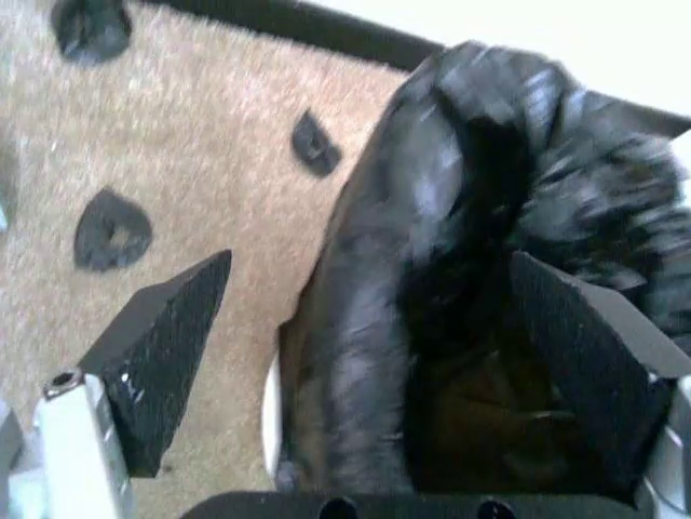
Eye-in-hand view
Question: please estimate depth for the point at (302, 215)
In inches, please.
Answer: 17.2 inches

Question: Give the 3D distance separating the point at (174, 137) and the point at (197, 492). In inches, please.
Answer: 10.8 inches

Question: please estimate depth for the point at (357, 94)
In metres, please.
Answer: 0.501 metres

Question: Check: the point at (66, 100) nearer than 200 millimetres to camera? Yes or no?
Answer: no

